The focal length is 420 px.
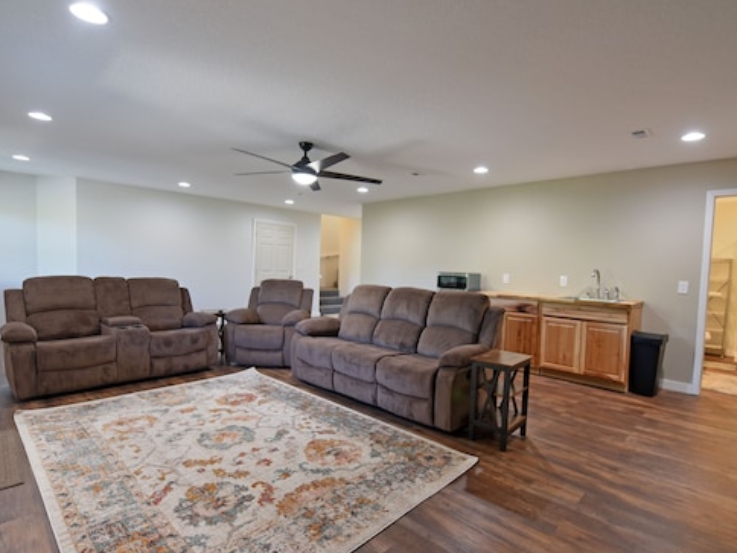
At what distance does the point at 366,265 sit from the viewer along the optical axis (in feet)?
25.9

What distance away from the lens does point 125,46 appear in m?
2.44

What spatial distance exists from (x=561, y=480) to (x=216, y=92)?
11.3 feet

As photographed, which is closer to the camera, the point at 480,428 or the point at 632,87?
the point at 632,87

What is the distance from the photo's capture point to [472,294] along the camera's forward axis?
3.77 meters

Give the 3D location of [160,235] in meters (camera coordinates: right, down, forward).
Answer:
(-3.63, -0.71, 7.44)

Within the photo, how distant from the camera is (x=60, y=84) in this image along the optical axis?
3005 millimetres

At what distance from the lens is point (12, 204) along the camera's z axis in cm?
635

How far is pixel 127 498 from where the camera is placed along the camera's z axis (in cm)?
223

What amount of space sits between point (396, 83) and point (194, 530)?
2770 mm

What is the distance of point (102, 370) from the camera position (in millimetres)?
4096

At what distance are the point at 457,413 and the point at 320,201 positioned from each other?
18.5 ft

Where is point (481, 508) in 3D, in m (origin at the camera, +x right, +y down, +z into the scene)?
(0.61, 1.25, 2.19)

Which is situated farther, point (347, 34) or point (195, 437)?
point (195, 437)

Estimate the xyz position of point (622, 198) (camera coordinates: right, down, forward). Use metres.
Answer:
(3.00, -0.91, 4.84)

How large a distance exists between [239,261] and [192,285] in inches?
41.5

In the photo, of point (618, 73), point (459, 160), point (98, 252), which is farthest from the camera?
point (98, 252)

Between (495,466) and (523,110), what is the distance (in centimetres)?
253

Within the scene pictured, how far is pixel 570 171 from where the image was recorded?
4931mm

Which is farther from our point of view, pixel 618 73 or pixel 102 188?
pixel 102 188

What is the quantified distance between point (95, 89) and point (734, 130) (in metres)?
4.89

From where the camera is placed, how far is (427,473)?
8.34 ft

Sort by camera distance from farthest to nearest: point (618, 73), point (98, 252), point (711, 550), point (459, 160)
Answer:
point (98, 252)
point (459, 160)
point (618, 73)
point (711, 550)
